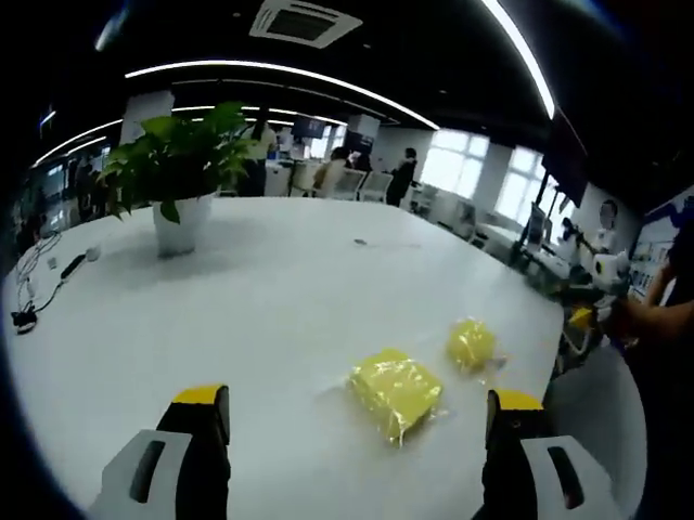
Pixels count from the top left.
### State how much farther from the camera pixel (419, 209) is than pixel (498, 245). Round it. Don't use digits.
Two hundred thirty centimetres.

### What is the direct line distance between pixel (283, 369) and pixel (442, 309)? Round it. Don't use digits.
Thirty-three centimetres.

### Find the distance between pixel (369, 210) and the camera. Round it. Don't use digits.
One hundred six centimetres.

### Estimate how far from the lens pixel (457, 178) is. Round it. Don't use digits.
Four hundred twenty-four centimetres.

### Check whether the distance from the camera to pixel (304, 200) is below 70 centimetres.
No.

### Length of the straight line joining pixel (369, 210) and pixel (498, 245)? Round it. Don't use digits.
One hundred seventy-seven centimetres.

### Can you tell if pixel (442, 309) is more than 57 centimetres away from the camera?
No.

### how far between pixel (457, 178) and pixel (419, 209)
Round it. Don't use digits.
One hundred sixteen centimetres.

